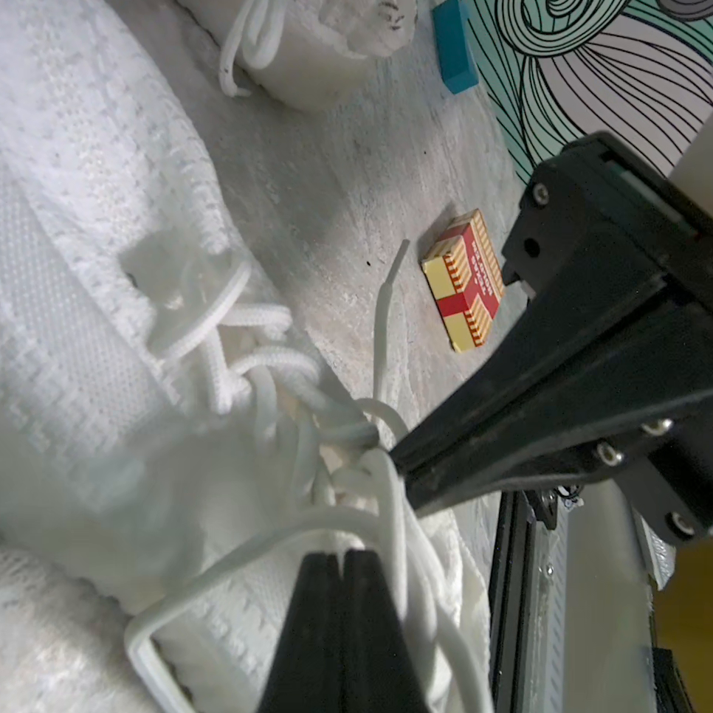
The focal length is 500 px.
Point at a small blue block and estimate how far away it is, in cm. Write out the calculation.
Location: (449, 14)
Edges: (447, 1), (462, 92)
Apparent span = √((462 − 447)² + (92 − 1)²) = 92 px
Physical span ≈ 8.1 cm
Distance = focal length × physical span / apparent span = 500 × 8.1 / 92 = 44.0 cm
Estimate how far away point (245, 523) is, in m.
0.119
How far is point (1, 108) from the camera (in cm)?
10.2
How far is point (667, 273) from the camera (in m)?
0.119
